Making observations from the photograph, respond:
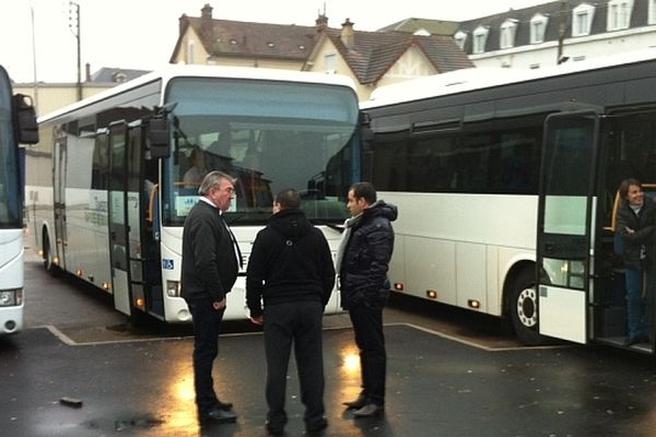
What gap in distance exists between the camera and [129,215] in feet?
39.3

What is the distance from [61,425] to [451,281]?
6690mm

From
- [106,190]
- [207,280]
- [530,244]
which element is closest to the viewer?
[207,280]

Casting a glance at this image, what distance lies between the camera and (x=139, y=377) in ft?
29.9

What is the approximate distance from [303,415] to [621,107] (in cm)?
487

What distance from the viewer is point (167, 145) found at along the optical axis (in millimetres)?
10461

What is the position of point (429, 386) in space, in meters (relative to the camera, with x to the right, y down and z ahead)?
(0.98, 1.63, 8.68)

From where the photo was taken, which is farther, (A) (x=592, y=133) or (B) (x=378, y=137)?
(B) (x=378, y=137)

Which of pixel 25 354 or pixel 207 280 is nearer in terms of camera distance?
pixel 207 280

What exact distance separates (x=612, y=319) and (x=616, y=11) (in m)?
60.5

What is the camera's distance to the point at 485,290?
11.9 metres

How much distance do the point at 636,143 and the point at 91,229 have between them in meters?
8.54

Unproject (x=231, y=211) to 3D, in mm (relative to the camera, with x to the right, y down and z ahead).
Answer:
(-1192, -88, 11016)

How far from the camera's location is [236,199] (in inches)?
436

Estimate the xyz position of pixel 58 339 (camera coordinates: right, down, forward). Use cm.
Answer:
(-343, 154, 1140)

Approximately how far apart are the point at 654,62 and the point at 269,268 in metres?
4.92

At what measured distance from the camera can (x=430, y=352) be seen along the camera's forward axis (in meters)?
10.5

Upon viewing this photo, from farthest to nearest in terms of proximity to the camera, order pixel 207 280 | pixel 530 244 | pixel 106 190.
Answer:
pixel 106 190, pixel 530 244, pixel 207 280

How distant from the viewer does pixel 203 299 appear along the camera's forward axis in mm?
7207

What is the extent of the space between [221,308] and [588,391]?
12.1 feet

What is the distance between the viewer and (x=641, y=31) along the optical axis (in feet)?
205

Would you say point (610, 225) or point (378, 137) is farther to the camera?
point (378, 137)

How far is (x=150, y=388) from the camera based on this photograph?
8.62m
